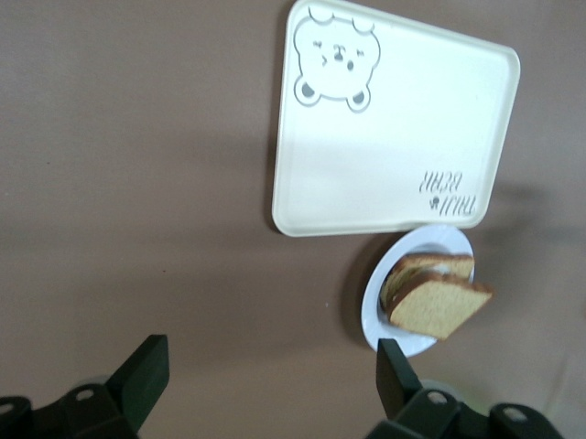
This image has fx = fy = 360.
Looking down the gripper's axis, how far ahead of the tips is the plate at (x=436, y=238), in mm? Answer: 356
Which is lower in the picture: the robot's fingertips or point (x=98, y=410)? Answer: point (x=98, y=410)
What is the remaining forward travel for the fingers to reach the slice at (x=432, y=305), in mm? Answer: 329
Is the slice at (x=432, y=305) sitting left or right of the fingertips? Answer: right
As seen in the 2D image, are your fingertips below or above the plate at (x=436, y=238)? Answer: below
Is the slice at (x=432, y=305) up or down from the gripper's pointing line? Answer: down
